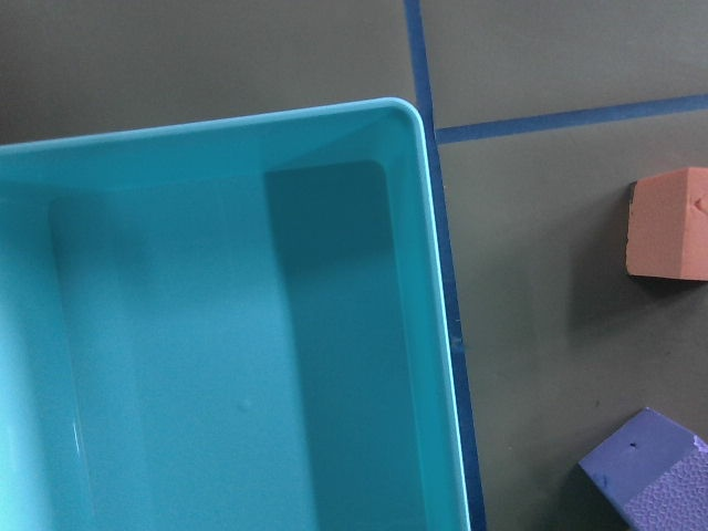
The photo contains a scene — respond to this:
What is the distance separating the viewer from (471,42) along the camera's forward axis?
33.4 centimetres

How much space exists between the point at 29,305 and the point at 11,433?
0.247ft

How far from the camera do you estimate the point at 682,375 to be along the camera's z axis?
0.35 metres

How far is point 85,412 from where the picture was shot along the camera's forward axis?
13.62 inches

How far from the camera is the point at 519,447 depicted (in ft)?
1.15

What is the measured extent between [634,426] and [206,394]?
0.940ft

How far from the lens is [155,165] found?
292mm

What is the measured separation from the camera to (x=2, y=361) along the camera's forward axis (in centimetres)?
29.5

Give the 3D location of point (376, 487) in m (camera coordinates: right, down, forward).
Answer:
(0.015, 0.149, 0.349)

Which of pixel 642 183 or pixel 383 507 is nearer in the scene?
pixel 642 183

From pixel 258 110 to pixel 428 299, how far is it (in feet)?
0.57

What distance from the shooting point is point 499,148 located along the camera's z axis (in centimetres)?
33.8

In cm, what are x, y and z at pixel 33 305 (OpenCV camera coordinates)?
(-20.0, 2.4, 31.9)

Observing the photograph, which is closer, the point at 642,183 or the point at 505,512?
the point at 642,183

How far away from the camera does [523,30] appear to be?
33.3cm

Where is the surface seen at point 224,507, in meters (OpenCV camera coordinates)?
(-0.089, 0.163, 0.350)

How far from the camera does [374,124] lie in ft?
0.86

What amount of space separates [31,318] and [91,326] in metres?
0.04

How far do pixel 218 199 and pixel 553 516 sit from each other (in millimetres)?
313

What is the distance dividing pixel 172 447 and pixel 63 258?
0.15 metres
